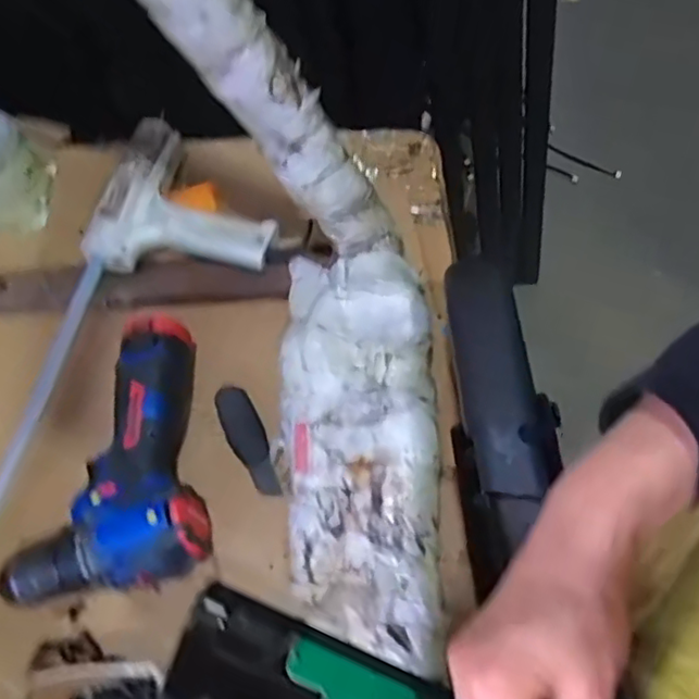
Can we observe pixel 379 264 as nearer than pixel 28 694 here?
No

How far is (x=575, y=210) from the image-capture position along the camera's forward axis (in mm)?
2021

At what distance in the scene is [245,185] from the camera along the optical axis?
77.5cm

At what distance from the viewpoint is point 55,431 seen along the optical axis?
2.005ft

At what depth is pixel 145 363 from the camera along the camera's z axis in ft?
1.826

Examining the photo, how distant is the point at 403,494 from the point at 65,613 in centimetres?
26.6

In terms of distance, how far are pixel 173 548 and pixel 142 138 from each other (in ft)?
1.358

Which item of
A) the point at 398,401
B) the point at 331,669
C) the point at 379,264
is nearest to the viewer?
the point at 331,669

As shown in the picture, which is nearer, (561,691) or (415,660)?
(561,691)

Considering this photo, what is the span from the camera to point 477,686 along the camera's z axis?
0.295 metres

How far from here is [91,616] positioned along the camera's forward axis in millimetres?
530

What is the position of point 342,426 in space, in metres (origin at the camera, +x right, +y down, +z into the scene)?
(-0.005, 0.059, 0.532)

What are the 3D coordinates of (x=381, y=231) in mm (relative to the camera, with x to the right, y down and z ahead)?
(28, -104, 597)

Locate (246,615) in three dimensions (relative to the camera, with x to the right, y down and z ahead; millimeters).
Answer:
(-50, 129, 343)

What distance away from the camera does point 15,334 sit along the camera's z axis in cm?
64.1

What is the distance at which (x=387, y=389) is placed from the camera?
21.04 inches

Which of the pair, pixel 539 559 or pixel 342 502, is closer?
pixel 539 559

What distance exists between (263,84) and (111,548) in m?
0.334

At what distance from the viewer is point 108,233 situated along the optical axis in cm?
62.0

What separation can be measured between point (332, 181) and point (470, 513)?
281 millimetres

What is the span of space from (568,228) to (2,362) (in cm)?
178.3

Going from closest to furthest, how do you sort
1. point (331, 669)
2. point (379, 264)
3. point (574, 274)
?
point (331, 669) < point (379, 264) < point (574, 274)

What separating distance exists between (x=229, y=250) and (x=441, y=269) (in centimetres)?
20.1
